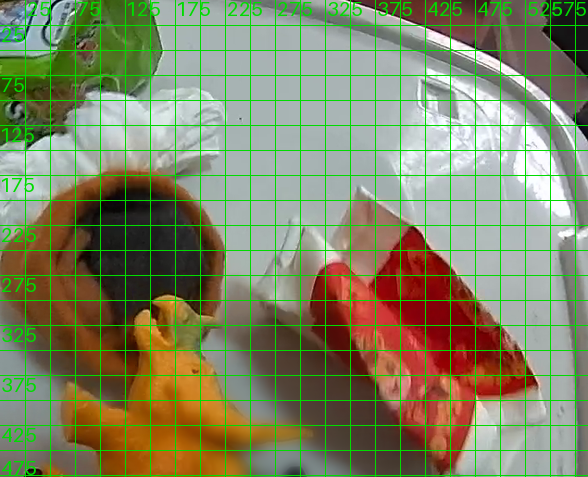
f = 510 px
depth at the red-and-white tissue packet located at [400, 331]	110 millimeters
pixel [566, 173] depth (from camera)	245 millimeters
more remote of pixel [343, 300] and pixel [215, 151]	pixel [215, 151]
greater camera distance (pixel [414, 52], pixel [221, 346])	pixel [414, 52]
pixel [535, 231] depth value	207 millimeters
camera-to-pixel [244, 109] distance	206 millimeters
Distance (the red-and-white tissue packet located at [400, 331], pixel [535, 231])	130 millimeters
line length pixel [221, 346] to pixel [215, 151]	70 millimeters
